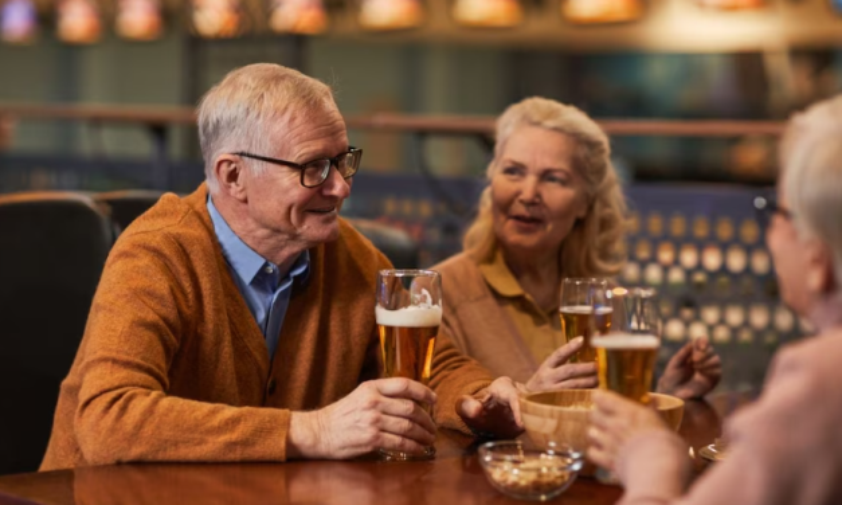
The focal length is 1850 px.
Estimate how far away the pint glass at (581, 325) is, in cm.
215.3
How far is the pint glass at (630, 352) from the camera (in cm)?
179.2
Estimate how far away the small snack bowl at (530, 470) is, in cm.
180.7
